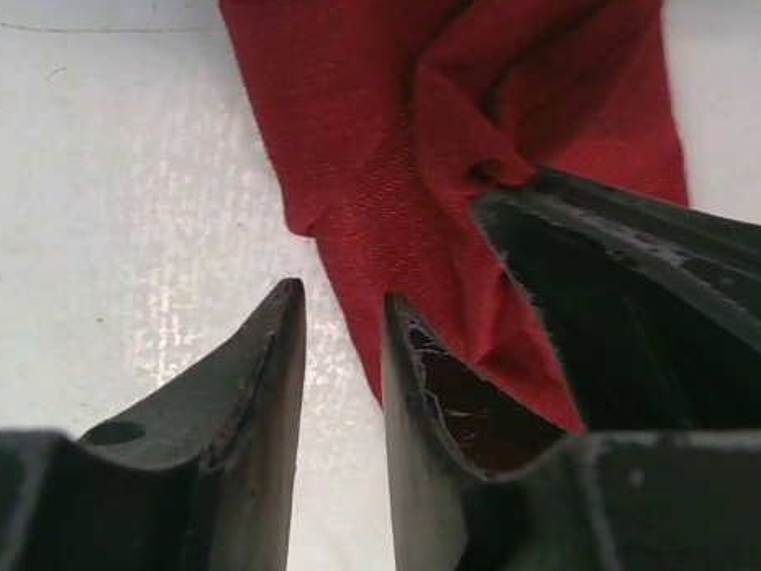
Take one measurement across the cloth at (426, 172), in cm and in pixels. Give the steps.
Real size ≈ 9.5 cm
Opposite edges: (286, 215), (668, 99)
Apparent size = √((668 - 286)² + (215 - 99)²) = 399 px
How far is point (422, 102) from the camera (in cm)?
14.2
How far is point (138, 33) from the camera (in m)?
0.149
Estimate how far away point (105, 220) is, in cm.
17.6
